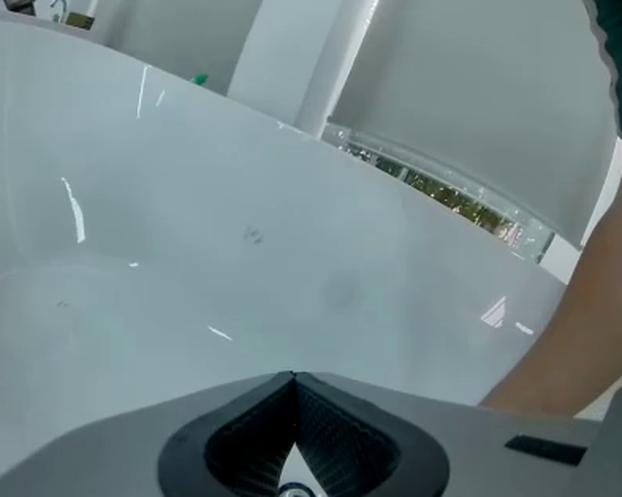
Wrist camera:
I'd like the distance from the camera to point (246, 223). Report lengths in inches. 18.1 in
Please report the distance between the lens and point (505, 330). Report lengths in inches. 13.9 in
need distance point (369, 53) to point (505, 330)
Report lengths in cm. 71.1 cm
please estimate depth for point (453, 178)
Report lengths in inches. 23.9 in
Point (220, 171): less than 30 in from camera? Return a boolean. true
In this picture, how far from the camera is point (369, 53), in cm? 53.7 cm
